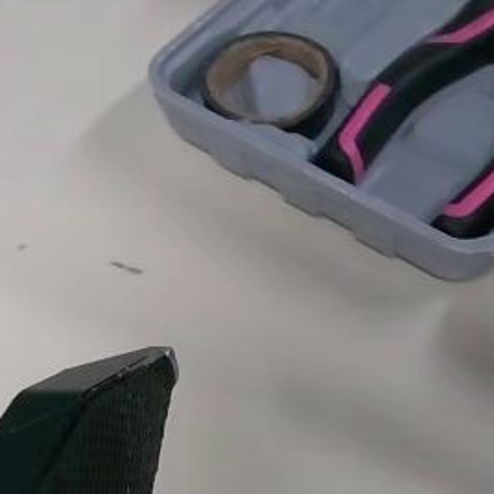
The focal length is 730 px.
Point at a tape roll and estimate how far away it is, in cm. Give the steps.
Position in the image: (301, 50)
Opposite edges: (208, 64), (335, 94)
Size in pixels = √((335 − 208)² + (94 − 64)²) = 130 px
Actual size ≈ 4.2 cm
Depth = focal length × actual size / size in pixels = 730 × 4.2 / 130 = 23.6 cm
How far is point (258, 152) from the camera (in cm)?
20.7
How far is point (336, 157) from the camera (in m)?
0.207
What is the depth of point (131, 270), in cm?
20.5
